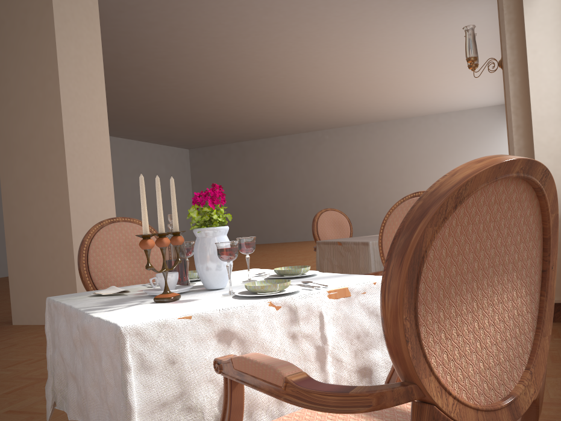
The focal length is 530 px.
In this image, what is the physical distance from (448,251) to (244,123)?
16.6 m

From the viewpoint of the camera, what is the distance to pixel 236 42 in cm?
940

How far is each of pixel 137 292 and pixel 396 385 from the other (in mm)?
1045

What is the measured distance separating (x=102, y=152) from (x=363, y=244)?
3.42 m

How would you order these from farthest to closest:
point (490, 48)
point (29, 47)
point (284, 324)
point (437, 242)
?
point (490, 48), point (29, 47), point (284, 324), point (437, 242)

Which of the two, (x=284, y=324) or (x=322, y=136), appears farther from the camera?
(x=322, y=136)

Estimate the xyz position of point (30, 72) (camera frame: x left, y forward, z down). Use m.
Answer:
(2.49, 5.39, -1.37)

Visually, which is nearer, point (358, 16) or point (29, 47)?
point (29, 47)

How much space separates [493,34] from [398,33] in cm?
193

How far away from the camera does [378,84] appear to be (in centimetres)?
1321

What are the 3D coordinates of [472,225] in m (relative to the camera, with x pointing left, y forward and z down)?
(-0.28, 0.78, 0.02)

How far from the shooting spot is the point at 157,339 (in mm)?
1080

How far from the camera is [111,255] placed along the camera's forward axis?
2.27 metres

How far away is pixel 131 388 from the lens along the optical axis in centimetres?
104

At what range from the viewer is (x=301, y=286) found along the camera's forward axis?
4.54ft

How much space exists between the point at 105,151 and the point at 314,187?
14.3m

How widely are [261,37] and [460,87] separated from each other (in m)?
7.21

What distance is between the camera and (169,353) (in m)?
1.09

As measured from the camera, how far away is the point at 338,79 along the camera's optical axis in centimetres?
1250

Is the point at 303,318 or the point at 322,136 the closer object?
the point at 303,318

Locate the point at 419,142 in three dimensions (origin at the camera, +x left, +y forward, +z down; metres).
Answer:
(-4.75, 18.23, -2.31)

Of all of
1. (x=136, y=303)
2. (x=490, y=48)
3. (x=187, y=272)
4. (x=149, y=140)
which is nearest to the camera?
(x=136, y=303)

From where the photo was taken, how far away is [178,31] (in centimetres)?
868
